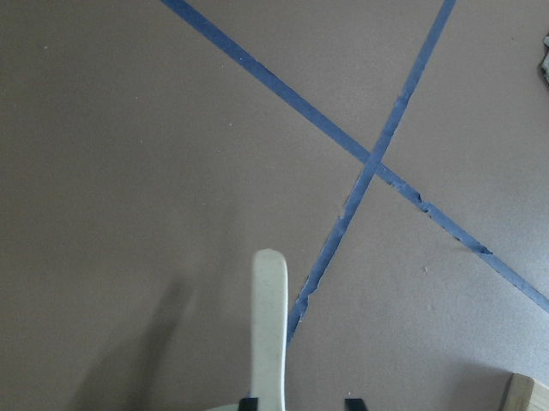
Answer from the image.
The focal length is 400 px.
1. Who is nearer to the camera, the surface at 2,163 or the surface at 237,393?
The surface at 2,163
2. From the camera's viewpoint, is the surface at 10,199 closer in than the surface at 174,89? True or false?
True
3. i need the depth for the surface at 279,128
~25.3 centimetres
4. The surface at 237,393 from the surface at 279,128, distance?
~16.2 centimetres
